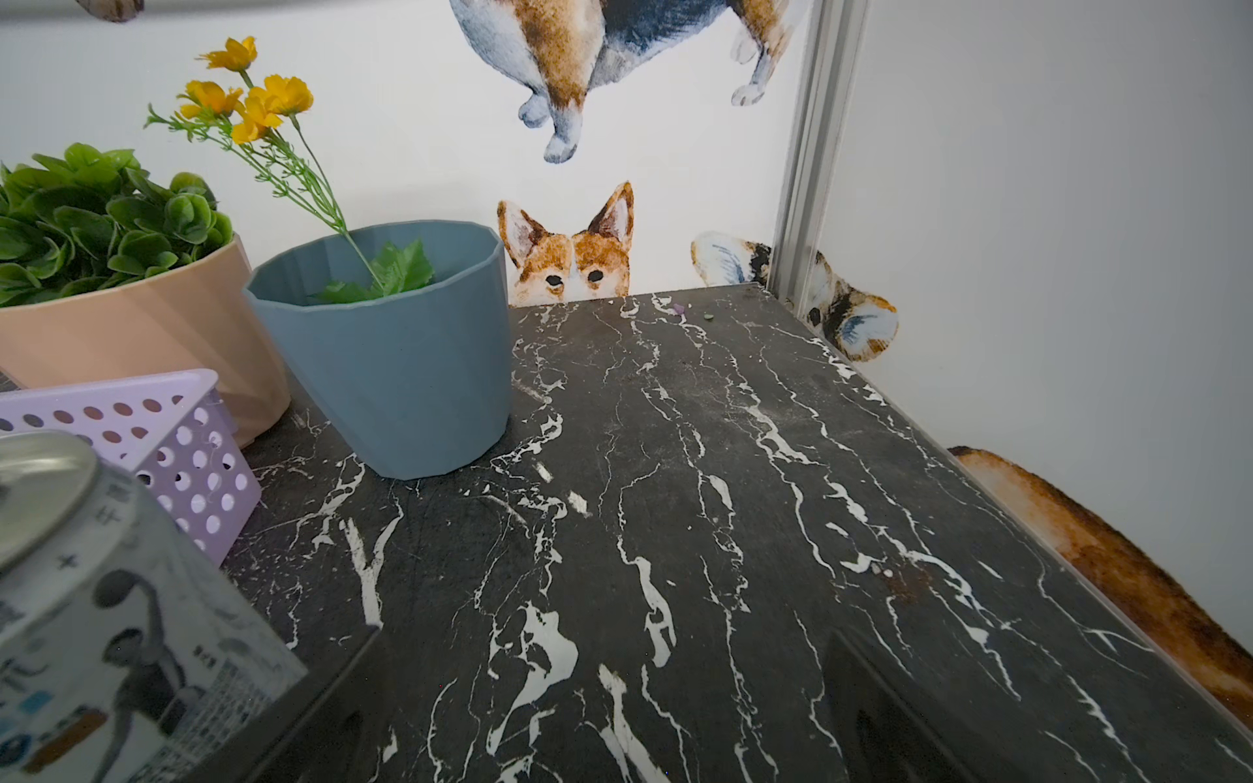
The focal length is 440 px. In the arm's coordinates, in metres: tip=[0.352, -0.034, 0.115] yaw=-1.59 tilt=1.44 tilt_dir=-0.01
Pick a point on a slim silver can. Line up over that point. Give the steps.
Slim silver can: at (141, 659)
Spot straight below the gripper: below the image
Gap right in the image ≈ -0.096 m
Gap up in the image ≈ -0.006 m (measured in the arm's xy plane; from this camera angle, the point appears above the landing spot)
Image right, in the arm's axes = (cos(yaw), sin(yaw)) = (cos(-1.59), sin(-1.59)) = (-0.019, -1.000)
Image up, in the arm's axes = (-sin(yaw), cos(yaw)) = (1.000, -0.019)
Move = gap right × image right + gap up × image up = -0.096 × (-0.019, -1.000) + (-0.006) × (1.000, -0.019) = (-0.004, 0.096) m
New position = tip + move = (0.352, -0.034) + (-0.004, 0.096) = (0.348, 0.062) m
Distance to move = √((-0.004)² + 0.096²) = 0.096 m
Lined up already (within 0.02 m)? 0.096 ≥ 0.02, so no
